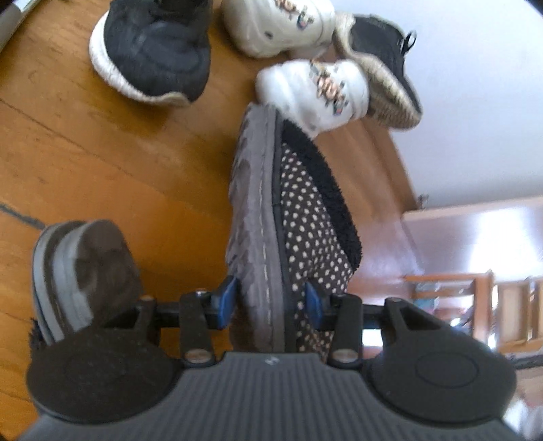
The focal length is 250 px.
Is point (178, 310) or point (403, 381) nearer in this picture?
point (403, 381)

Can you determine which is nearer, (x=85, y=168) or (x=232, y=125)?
(x=85, y=168)

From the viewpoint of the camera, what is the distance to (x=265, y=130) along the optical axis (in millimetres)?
162

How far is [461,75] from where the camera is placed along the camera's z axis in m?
0.37

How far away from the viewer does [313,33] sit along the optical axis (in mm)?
235

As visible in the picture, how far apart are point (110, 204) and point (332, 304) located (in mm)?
152

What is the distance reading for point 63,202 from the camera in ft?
0.39

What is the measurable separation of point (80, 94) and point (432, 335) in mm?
238

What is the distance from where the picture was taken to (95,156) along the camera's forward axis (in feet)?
0.45

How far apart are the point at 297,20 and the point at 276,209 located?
22.7 cm

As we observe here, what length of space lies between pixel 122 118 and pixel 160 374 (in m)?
0.18

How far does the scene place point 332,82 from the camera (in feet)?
0.69

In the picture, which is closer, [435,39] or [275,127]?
[275,127]

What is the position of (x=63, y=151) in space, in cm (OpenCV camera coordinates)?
(-13.8, -4.8, 11.8)

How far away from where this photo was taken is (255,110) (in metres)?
0.17

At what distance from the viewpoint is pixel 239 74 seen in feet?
0.80

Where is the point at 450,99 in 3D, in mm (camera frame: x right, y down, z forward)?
(438, -307, 445)
